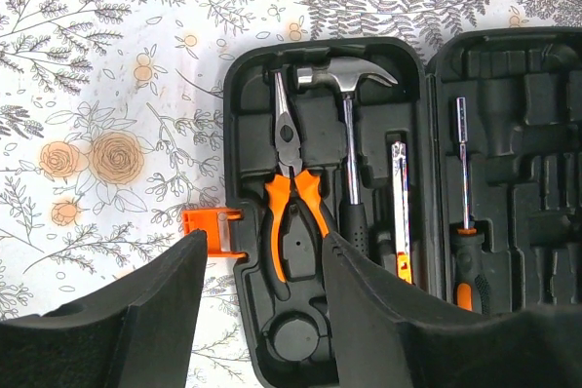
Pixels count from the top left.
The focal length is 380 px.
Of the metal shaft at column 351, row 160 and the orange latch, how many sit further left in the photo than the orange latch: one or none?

none

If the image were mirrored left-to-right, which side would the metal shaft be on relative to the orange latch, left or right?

left

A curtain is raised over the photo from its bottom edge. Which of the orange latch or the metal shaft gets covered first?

the orange latch

